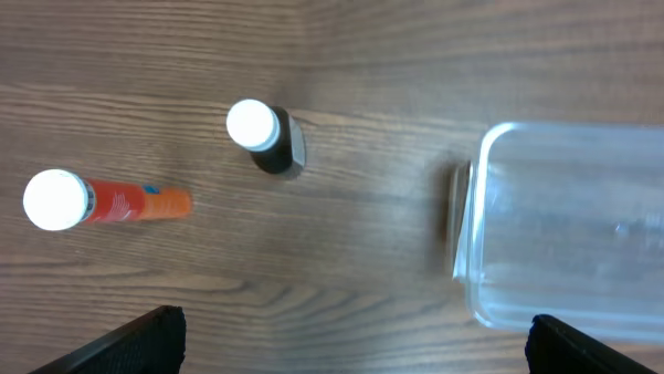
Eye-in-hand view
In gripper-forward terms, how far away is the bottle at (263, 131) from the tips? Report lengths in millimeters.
roughly 147 mm

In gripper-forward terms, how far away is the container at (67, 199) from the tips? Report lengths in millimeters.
roughly 103 mm

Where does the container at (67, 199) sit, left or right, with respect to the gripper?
left

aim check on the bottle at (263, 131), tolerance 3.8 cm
nope

